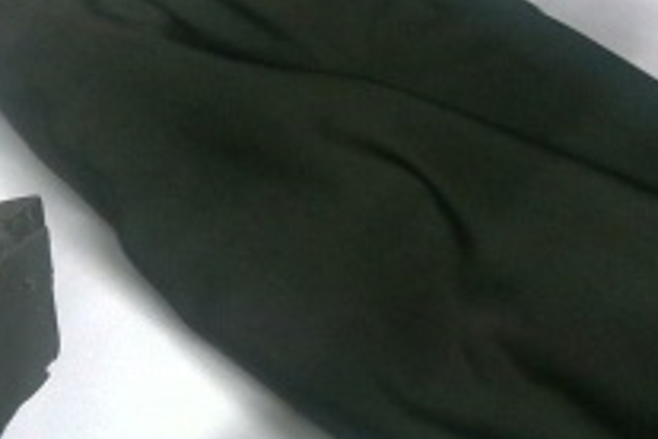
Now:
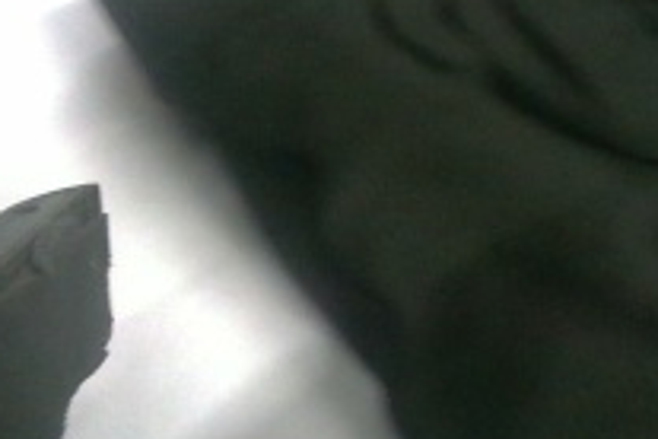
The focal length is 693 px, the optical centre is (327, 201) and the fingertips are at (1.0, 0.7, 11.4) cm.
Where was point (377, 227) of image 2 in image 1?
[103, 142]
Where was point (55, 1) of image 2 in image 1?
out of view
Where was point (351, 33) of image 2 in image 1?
[67, 11]
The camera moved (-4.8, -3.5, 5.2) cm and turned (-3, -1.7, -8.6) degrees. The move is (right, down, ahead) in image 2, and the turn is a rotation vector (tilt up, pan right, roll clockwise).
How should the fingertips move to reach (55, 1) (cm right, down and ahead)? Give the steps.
Same point in image 1: out of view, so can't triangulate
Estimated depth ≈ 13.5 cm
Right of the camera = (x - centre x) × depth / focal length = (55 - 327) × 13.5 / 693 = -5.3 cm
Down from the camera = (y - centre y) × depth / focal length = (1 - 201) × 13.5 / 693 = -3.9 cm
Offset = (right, down, depth) - fingertips = (-5.3, -3.9, 13.5) - (1.0, 0.7, 11.4) = (-6.3, -4.6, 2.1) cm
Between the fingers? no
